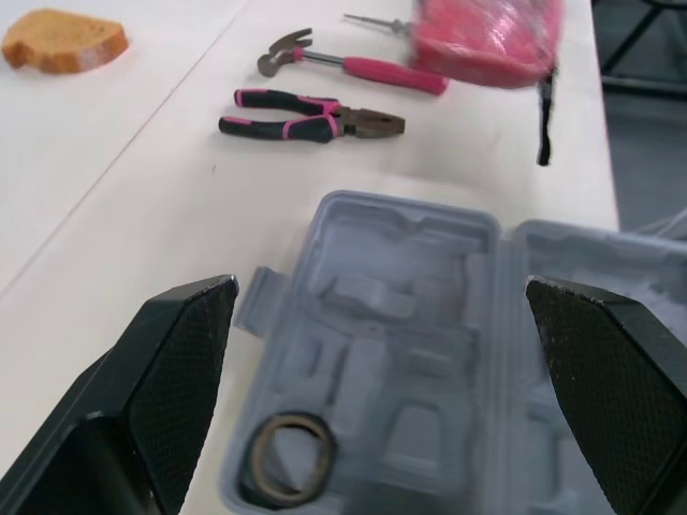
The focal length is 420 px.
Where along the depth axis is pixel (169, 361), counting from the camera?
roughly 65 mm
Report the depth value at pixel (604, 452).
roughly 71 mm
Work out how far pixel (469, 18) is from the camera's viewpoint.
roughly 162 mm
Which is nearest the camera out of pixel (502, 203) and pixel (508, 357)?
pixel (508, 357)
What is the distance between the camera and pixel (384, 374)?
roughly 228 mm
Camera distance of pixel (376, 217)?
roughly 292 mm
